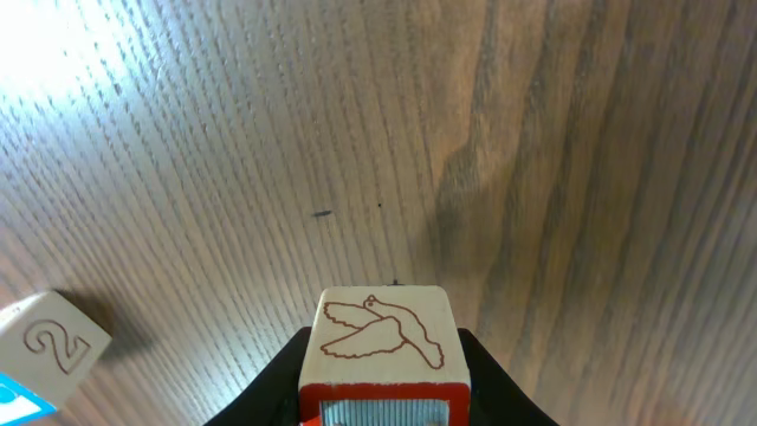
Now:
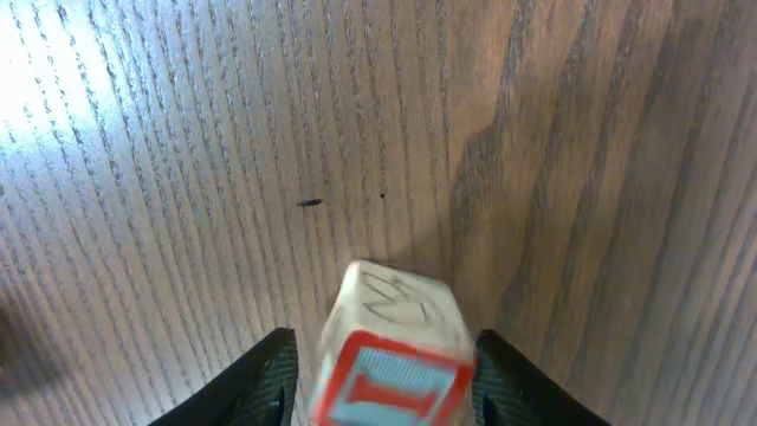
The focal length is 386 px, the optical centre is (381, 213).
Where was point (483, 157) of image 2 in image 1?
[461, 171]
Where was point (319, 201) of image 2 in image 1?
[329, 212]
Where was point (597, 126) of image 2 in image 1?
[561, 139]
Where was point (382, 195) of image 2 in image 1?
[379, 205]
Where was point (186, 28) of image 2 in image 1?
[209, 91]
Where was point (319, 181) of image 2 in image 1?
[327, 197]
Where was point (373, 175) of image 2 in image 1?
[370, 190]
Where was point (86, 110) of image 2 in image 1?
[144, 157]
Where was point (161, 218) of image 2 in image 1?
[209, 231]
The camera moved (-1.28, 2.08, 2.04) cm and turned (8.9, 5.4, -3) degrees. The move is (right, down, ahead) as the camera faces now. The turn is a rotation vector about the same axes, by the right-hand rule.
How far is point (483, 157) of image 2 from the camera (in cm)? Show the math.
Same point in image 1: (461, 171)
Lens distortion: small
Corrected for the turn = (461, 171) rotated by (-8.9, -5.4, 3) degrees = (424, 235)
Disparity in y = 235 - 157 = 78 px
Pixels from centre = 235 - 213 = 22 px
Depth = (focal length * move down - pixels from centre * move ahead) / disparity = (386 * 2.08 - 22 * 2.04) / 78 = (802.88 - 44.88) / 78 = 758 / 78 = 9.7 cm
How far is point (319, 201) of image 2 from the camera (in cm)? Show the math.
Same point in image 1: (329, 212)
Lens distortion: small
Corrected for the turn = (329, 212) rotated by (-8.9, -5.4, 3) degrees = (289, 269)
Disparity in y = 269 - 201 = 68 px
Pixels from centre = 269 - 213 = 56 px
Depth = (focal length * move down - pixels from centre * move ahead) / disparity = (386 * 2.08 - 56 * 2.04) / 68 = (802.88 - 114.24) / 68 = 688.64 / 68 = 10.1 cm
